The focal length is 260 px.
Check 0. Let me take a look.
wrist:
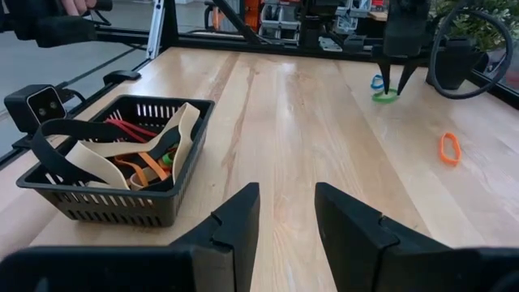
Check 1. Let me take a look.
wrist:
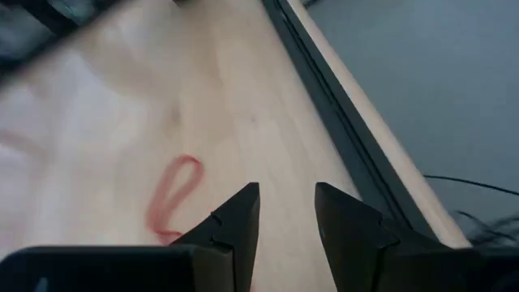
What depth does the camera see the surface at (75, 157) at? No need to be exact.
approximately 31 cm
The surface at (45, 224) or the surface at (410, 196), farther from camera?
the surface at (45, 224)
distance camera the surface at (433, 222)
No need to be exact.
approximately 13 cm
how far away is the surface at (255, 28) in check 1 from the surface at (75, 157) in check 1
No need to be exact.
approximately 26 cm
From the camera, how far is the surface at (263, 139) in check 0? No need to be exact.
approximately 35 cm
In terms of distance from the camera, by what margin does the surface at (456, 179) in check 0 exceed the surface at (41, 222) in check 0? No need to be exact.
approximately 8 cm
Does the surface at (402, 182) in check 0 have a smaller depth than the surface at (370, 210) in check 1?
no
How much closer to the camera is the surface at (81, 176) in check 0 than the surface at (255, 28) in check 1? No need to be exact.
10 cm
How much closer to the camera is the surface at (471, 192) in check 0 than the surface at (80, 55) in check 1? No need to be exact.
20 cm
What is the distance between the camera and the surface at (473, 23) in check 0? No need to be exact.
approximately 45 cm
